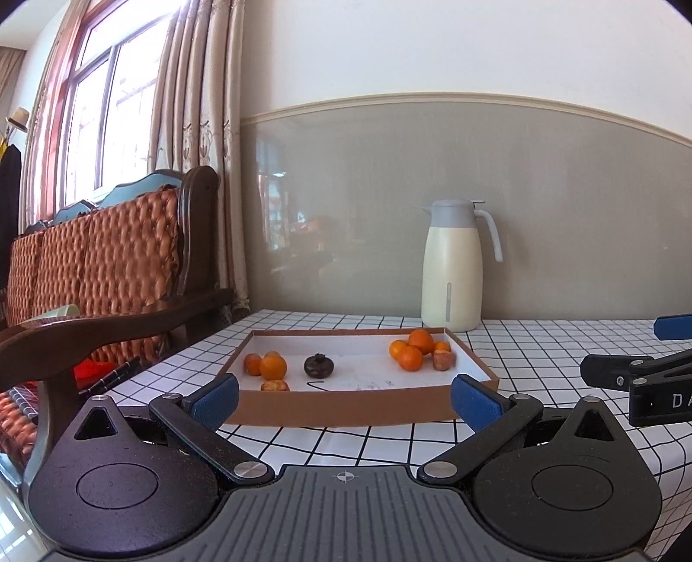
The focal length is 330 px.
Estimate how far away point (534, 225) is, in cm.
69.6
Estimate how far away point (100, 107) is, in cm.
108.9
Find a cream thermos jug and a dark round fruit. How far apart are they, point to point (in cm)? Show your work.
Cream thermos jug: pixel (452, 266), depth ≈ 63.3 cm
Dark round fruit: pixel (319, 365), depth ≈ 45.8 cm
Gap across the image ≈ 30.1 cm
Depth gap = 63.3 − 45.8 = 17.5 cm
Straight-line distance = √(gap across the image² + depth gap²) = √(30.1² + 17.5²) = 34.8 cm
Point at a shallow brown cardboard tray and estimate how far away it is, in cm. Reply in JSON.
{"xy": [346, 409], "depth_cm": 33.8}
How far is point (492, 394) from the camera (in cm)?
10.5
